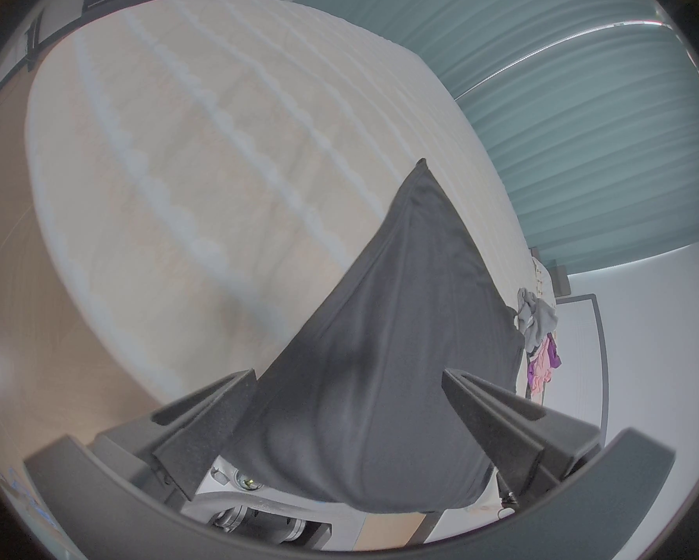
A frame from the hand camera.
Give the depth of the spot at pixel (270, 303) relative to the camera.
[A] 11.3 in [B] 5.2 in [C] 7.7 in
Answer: [B]
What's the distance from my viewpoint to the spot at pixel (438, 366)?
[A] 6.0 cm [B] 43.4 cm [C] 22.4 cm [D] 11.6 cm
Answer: [C]
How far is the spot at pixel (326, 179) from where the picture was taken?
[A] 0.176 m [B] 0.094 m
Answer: [A]
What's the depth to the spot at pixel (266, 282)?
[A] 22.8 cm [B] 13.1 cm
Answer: [B]
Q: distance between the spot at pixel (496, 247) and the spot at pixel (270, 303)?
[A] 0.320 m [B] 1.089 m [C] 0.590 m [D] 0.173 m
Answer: [C]
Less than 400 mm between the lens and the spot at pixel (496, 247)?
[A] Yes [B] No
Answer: [B]
